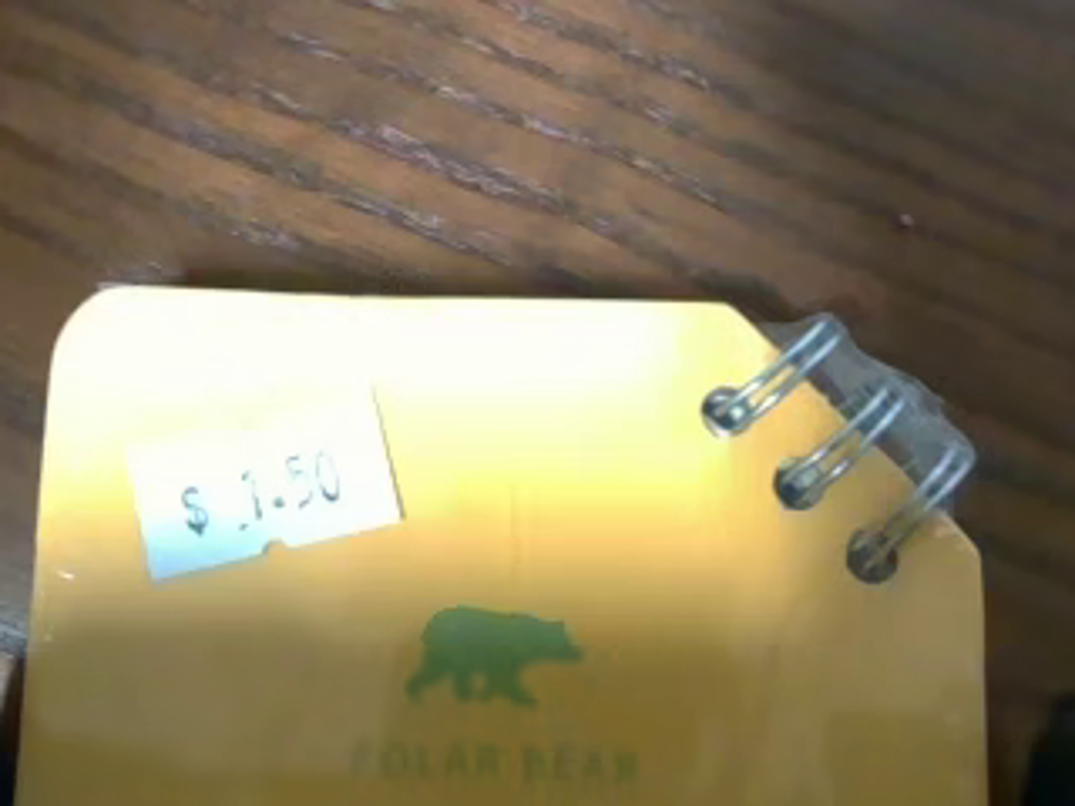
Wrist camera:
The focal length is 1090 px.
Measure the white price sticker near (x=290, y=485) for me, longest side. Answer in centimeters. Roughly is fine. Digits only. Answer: 2
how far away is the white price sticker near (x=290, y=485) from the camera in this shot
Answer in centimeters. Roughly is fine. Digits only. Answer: 9
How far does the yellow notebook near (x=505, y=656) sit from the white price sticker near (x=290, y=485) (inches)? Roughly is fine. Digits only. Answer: 1
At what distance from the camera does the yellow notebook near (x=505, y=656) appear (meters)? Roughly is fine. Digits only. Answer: 0.09
